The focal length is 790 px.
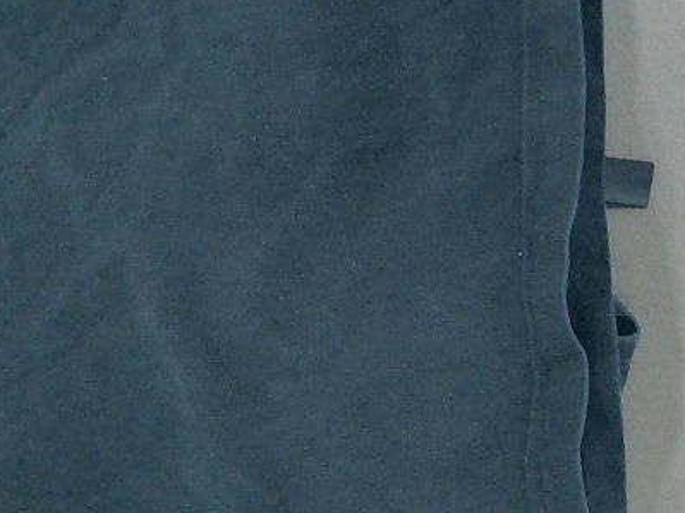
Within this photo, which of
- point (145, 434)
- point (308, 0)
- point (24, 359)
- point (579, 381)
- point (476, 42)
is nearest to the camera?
point (579, 381)

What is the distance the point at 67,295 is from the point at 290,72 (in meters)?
0.150

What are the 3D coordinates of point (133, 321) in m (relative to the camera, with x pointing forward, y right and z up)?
(0.362, -0.095, -0.030)

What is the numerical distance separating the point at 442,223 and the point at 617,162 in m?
0.067

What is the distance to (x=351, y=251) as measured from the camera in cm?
32.1

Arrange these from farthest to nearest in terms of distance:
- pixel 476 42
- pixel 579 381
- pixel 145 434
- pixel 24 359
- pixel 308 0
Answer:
pixel 24 359 > pixel 145 434 > pixel 308 0 > pixel 476 42 > pixel 579 381

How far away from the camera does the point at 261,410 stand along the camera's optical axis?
0.337 m

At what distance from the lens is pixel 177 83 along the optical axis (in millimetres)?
350

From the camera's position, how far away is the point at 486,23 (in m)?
0.299

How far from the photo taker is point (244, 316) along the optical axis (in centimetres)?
34.0

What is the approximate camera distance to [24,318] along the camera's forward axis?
38.6 cm

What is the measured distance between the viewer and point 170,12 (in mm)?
350

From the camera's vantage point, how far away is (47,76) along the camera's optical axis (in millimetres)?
376

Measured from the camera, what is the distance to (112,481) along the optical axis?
36.6 centimetres

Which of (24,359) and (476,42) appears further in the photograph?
(24,359)

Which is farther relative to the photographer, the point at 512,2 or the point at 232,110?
the point at 232,110

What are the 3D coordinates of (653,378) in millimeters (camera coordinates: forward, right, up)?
(285, 113, -44)

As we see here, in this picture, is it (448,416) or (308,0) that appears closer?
(448,416)

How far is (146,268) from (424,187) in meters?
0.134

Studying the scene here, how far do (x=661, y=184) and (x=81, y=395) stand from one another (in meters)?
0.269

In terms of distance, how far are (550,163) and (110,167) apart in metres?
0.196

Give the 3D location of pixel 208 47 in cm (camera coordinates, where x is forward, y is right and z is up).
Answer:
(34.4, -5.7, 8.8)

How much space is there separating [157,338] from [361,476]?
0.365ft
